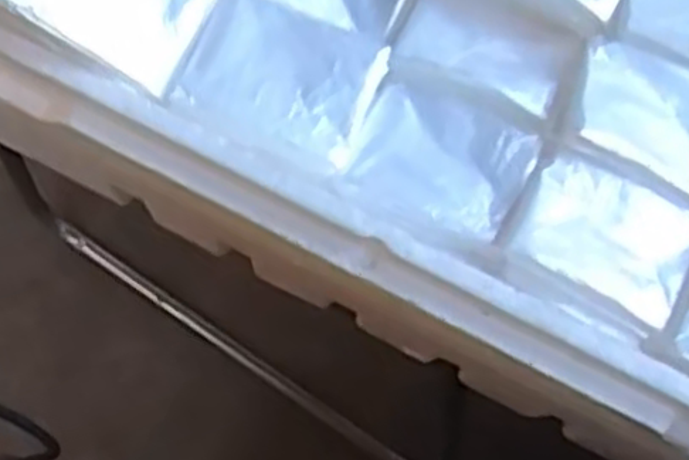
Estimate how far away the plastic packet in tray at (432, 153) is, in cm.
43.1
